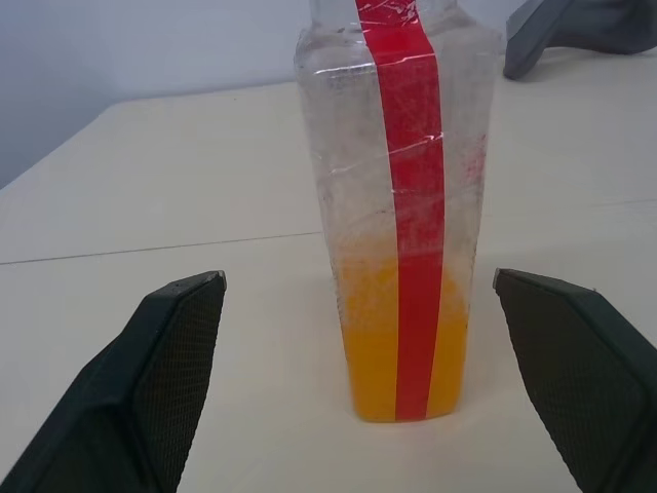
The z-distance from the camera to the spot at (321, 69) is 9.4 centimetres.
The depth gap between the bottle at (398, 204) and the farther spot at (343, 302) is 2.1 centimetres.
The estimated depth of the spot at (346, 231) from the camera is 11.5 centimetres.
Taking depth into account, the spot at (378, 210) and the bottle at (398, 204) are 0.6 centimetres apart.
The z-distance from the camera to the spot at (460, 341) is 13.9 centimetres.
